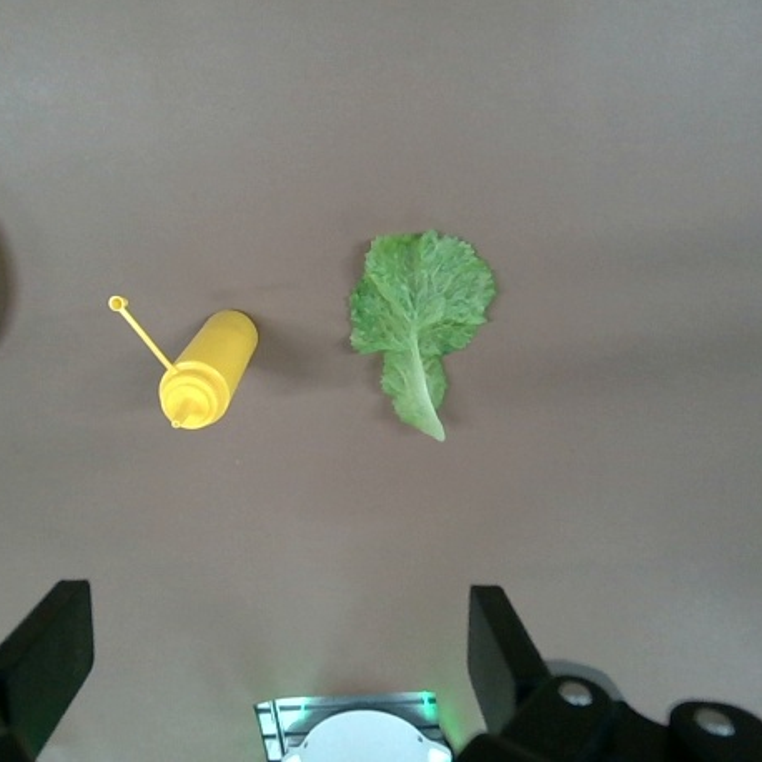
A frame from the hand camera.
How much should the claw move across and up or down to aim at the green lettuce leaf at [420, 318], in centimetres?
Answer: 8.8 to the right, 5.6 up
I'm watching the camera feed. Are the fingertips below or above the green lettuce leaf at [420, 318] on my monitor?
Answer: below
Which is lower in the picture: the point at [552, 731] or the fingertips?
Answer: the point at [552, 731]
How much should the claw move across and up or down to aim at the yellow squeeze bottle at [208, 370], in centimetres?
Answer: 6.6 to the left, 2.6 up
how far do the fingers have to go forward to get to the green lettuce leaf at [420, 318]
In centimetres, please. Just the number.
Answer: 36.8
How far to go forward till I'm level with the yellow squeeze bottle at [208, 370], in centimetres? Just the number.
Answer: 26.8
